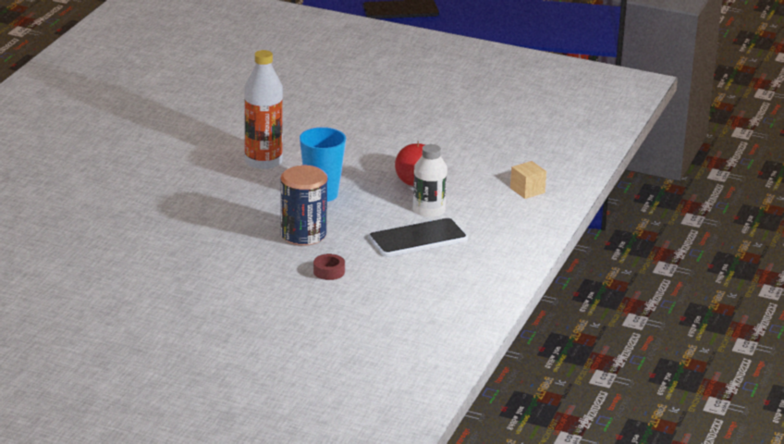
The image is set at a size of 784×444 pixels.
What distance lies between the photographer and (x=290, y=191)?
343.7 cm

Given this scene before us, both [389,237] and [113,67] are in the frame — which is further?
[113,67]

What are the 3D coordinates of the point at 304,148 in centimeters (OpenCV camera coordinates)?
(-14.2, -12.0, 356.2)

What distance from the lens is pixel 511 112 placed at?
3.914m

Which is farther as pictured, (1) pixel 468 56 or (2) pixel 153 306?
(1) pixel 468 56

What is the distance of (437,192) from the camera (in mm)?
3558

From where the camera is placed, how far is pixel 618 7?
4.852 metres

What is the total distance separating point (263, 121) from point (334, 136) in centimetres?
13.2

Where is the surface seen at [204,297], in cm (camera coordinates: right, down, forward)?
(-28.6, 11.5, 334.1)

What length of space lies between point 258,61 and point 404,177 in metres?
0.308

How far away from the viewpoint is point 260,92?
3.634 m

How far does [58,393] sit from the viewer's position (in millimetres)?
3106

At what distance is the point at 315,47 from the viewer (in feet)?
13.529

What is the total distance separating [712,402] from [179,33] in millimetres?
1257

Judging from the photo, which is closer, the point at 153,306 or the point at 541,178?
the point at 153,306

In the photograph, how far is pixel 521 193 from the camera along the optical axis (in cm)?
364.1

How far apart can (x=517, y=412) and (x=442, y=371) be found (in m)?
1.075
